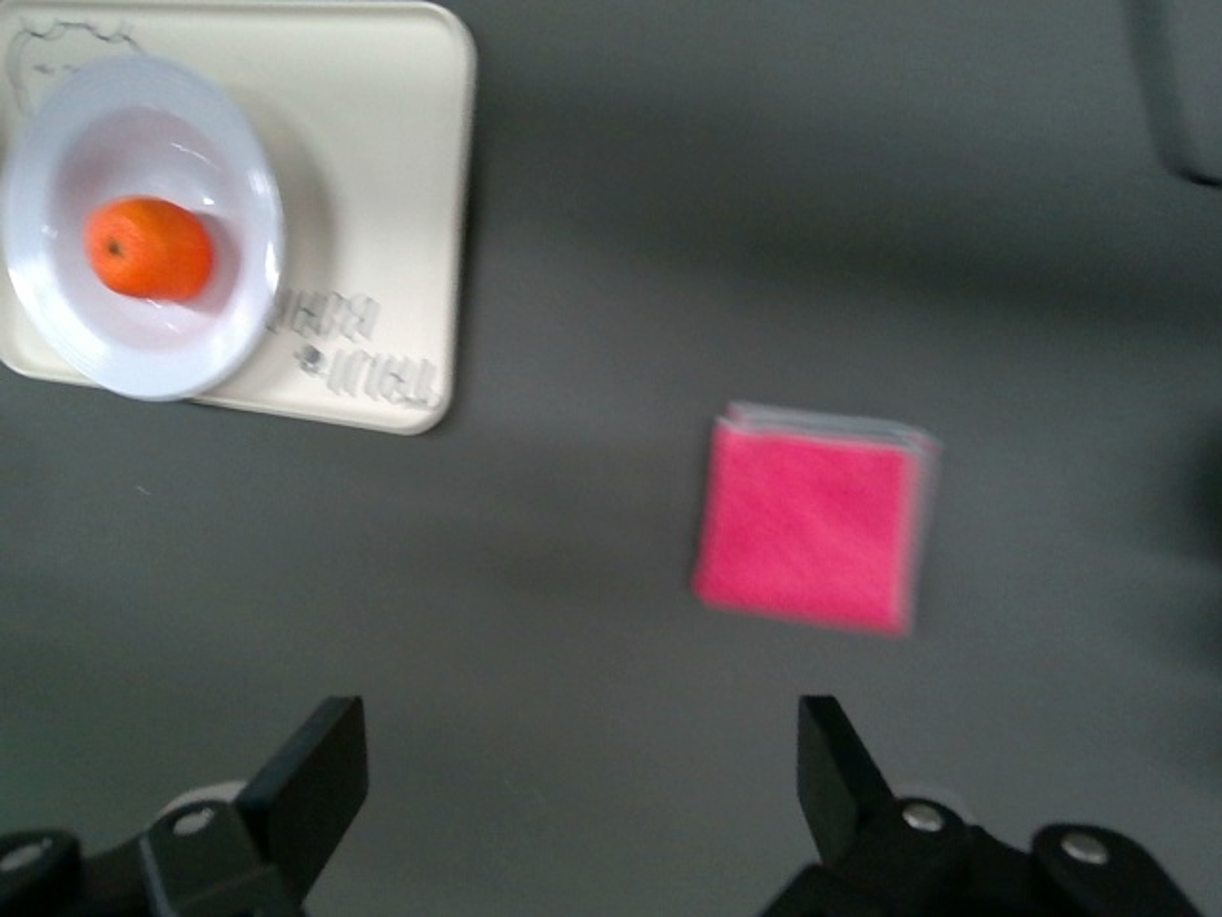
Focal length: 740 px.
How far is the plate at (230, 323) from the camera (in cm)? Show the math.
Real size ≈ 22.9 cm
Opposite edges: (142, 54), (142, 398)
Size in pixels = 398 - 54 = 344 px
Distance from the camera = focal length × real size / size in pixels = 740 × 22.9 / 344 = 49.3 cm
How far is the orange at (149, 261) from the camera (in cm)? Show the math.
Real size ≈ 6.5 cm
Opposite edges: (149, 197), (149, 300)
Size in pixels = 300 - 197 = 103 px
Distance from the camera = focal length × real size / size in pixels = 740 × 6.5 / 103 = 46.7 cm
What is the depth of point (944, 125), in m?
0.403
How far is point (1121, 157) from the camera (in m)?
0.386
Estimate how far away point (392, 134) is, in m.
0.475
